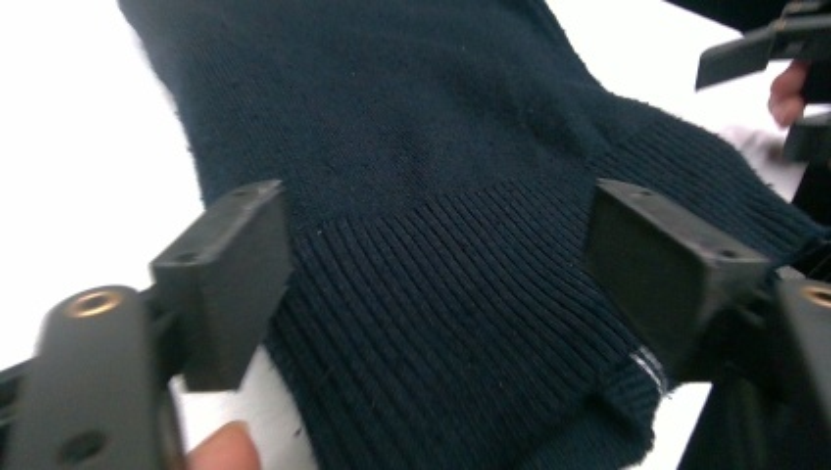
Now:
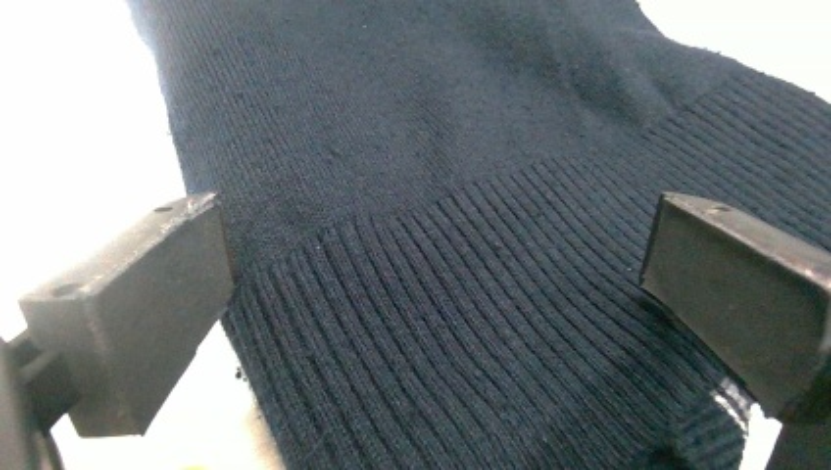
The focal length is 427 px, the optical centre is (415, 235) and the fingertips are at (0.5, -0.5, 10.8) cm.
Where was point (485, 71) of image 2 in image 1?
[455, 113]
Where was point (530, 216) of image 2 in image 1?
[491, 223]
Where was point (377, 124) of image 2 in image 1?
[364, 148]
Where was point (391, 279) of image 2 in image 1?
[378, 260]
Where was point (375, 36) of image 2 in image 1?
[362, 81]
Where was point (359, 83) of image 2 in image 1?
[349, 117]
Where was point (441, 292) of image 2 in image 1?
[419, 274]
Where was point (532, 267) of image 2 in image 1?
[492, 261]
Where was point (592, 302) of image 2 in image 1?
[541, 289]
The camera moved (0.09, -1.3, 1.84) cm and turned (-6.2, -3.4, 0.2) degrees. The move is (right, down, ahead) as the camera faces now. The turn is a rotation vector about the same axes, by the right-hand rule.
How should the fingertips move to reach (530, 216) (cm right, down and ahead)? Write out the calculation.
In image 1: (491, 223)
Lens distortion: small
Without the rotation = (491, 223) rotated by (6.2, 3.4, -0.2) degrees = (518, 176)
Shift in y = 176 - 216 = -40 px
Pixels from centre = 176 - 235 = -59 px
Depth = (focal length * move down - pixels from centre * move ahead) / shift = (427 * (-1.3) - (-59) * 1.84) / (-40) = (-555.1 - (-108.56)) / (-40) = -446.54 / (-40) = 11.2 cm
Right of the camera = (x - centre x) * depth / focal length = (530 - 415) * 11.2 / 427 = 3.0 cm
Down from the camera = (y - centre y) * depth / focal length = (216 - 235) * 11.2 / 427 = -0.5 cm
From the fingertips = (right, down, depth) - fingertips = (3.0, -0.5, 11.2) - (0.5, -0.5, 10.8) = (2.5, 0.0, 0.4) cm
Between the fingers? maybe
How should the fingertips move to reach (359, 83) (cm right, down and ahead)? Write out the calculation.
In image 1: (349, 117)
Lens distortion: small
Without the rotation = (349, 117) rotated by (6.2, 3.4, -0.2) degrees = (372, 67)
Shift in y = 67 - 83 = -16 px
Pixels from centre = 67 - 235 = -168 px
Depth = (focal length * move down - pixels from centre * move ahead) / shift = (427 * (-1.3) - (-168) * 1.84) / (-16) = (-555.1 - (-309.12)) / (-16) = -245.98 / (-16) = 15.4 cm
Right of the camera = (x - centre x) * depth / focal length = (359 - 415) * 15.4 / 427 = -2.0 cm
Down from the camera = (y - centre y) * depth / focal length = (83 - 235) * 15.4 / 427 = -5.5 cm
From the fingertips = (right, down, depth) - fingertips = (-2.0, -5.5, 15.4) - (0.5, -0.5, 10.8) = (-2.5, -5.0, 4.6) cm
Between the fingers? no
